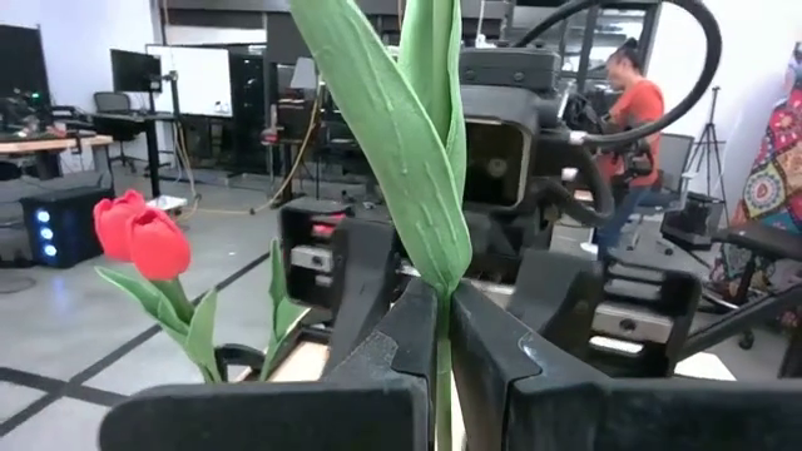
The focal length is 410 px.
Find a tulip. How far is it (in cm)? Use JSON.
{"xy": [115, 212], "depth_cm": 25.8}
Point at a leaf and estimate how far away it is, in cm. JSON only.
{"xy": [198, 346], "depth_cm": 30.1}
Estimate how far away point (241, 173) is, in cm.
522.9
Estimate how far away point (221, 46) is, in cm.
499.0
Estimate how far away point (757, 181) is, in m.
2.911
